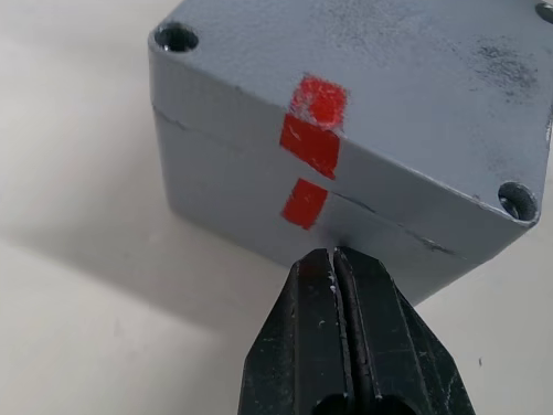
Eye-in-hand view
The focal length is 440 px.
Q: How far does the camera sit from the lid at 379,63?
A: 84 millimetres.
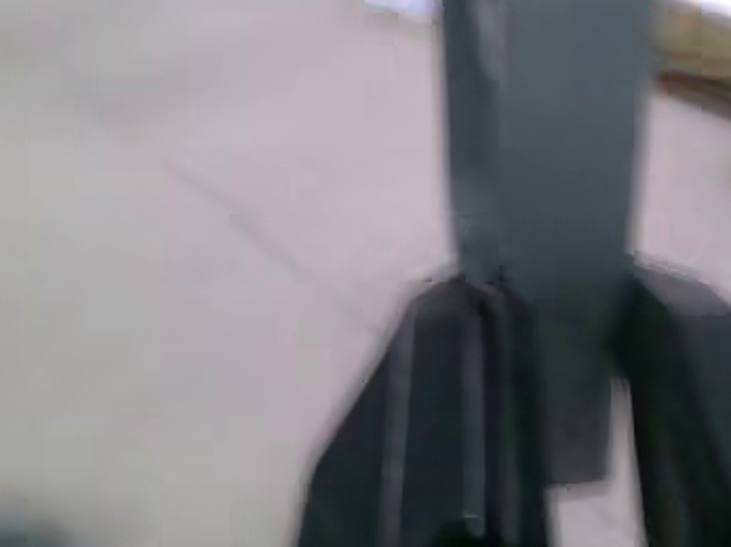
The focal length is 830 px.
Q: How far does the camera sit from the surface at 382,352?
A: 81 millimetres.
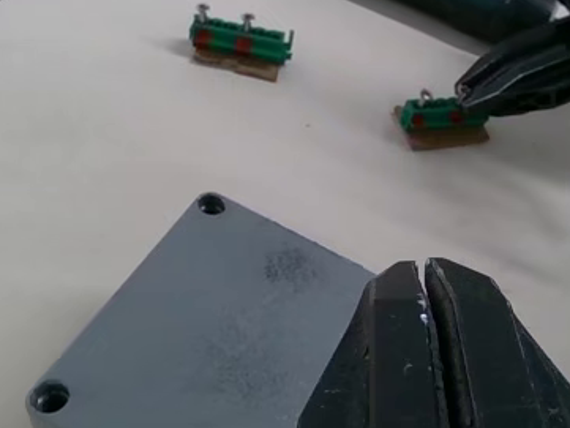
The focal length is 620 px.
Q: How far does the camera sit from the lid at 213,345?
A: 160 millimetres.
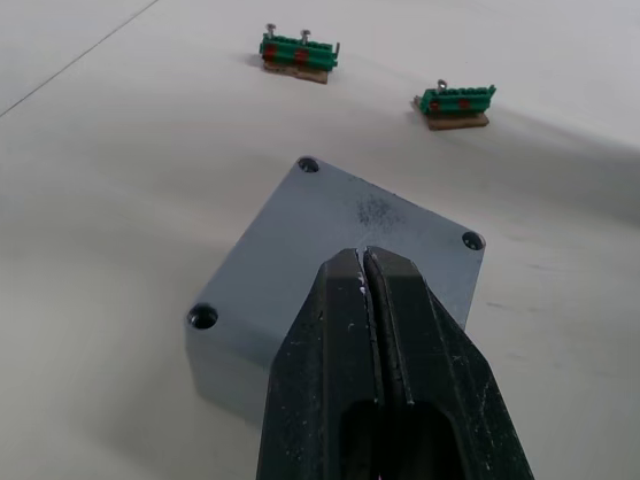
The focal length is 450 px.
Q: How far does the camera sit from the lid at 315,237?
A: 150 millimetres.
